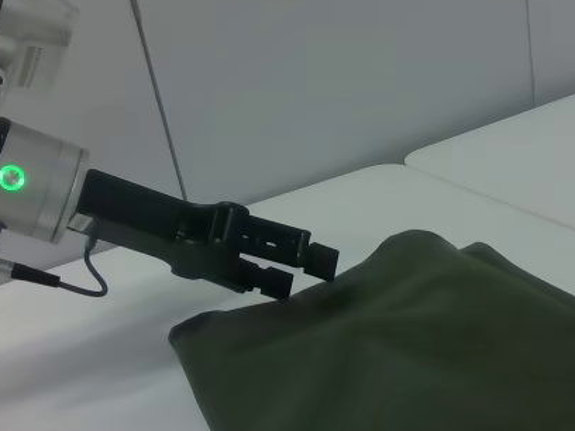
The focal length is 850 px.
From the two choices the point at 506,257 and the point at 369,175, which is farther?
the point at 369,175

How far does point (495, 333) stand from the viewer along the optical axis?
0.485m

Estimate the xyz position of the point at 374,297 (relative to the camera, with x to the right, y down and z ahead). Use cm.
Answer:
(5.7, 5.4, 55.3)

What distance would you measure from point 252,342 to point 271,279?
52 millimetres

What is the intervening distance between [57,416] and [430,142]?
0.492 meters

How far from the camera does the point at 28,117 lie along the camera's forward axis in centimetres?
69.5

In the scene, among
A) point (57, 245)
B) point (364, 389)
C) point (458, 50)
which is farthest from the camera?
point (458, 50)

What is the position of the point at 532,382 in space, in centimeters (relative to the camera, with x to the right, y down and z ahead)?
(12.5, 8.6, 43.2)

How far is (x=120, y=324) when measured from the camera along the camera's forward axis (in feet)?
1.978

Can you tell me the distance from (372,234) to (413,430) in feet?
0.876

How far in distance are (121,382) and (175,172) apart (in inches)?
10.64

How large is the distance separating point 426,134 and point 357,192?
0.138 meters

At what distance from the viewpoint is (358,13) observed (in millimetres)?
788

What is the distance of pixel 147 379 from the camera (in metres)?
0.523

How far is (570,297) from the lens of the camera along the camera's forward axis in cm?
50.8

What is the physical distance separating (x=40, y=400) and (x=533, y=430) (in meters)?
0.295

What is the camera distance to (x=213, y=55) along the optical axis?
0.742 meters

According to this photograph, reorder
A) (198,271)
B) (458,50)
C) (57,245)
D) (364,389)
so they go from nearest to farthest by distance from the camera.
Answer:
(364,389), (198,271), (57,245), (458,50)

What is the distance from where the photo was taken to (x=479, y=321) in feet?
1.639

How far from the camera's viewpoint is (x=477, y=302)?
1.702 ft

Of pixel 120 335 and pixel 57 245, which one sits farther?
pixel 57 245

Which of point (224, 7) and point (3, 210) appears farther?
point (224, 7)

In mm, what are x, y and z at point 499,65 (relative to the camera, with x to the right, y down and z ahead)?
(215, -152, 871)
